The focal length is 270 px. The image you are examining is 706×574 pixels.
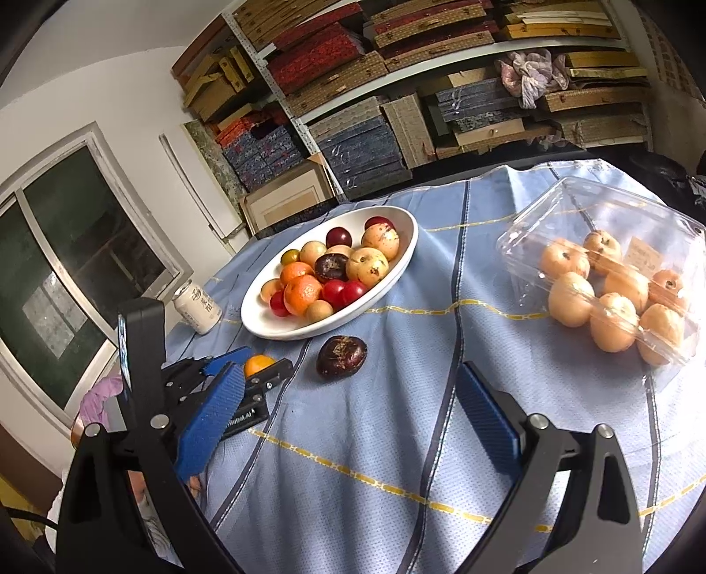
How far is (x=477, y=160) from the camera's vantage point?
1.089m

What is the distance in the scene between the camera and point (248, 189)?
1.652 m

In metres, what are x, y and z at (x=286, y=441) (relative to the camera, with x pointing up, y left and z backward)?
(-0.130, 0.054, -0.202)

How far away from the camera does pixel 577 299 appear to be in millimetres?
139

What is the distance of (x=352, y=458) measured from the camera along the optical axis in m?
0.167

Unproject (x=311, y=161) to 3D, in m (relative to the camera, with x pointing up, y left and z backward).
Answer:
(0.664, 0.196, -1.288)

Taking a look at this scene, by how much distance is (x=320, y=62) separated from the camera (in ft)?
2.924

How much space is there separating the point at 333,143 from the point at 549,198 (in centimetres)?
132.6

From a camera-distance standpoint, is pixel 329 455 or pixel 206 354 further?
pixel 206 354

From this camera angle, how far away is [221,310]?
47.1cm

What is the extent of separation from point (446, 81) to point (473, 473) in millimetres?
1379

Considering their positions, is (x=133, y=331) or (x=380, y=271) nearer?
(x=133, y=331)

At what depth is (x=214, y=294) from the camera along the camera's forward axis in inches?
22.49

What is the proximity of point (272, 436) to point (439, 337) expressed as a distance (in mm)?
171

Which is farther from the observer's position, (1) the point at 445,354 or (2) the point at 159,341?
(1) the point at 445,354

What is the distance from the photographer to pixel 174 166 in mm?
1245

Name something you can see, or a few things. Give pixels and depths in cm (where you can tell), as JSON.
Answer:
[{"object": "white drink can", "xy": [197, 308], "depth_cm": 41.6}, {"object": "cloth", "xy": [397, 383], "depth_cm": 20.1}, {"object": "white oval plate", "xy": [399, 265], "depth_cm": 25.5}, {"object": "open clear plastic box", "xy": [574, 208]}]

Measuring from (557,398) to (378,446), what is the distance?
127 millimetres
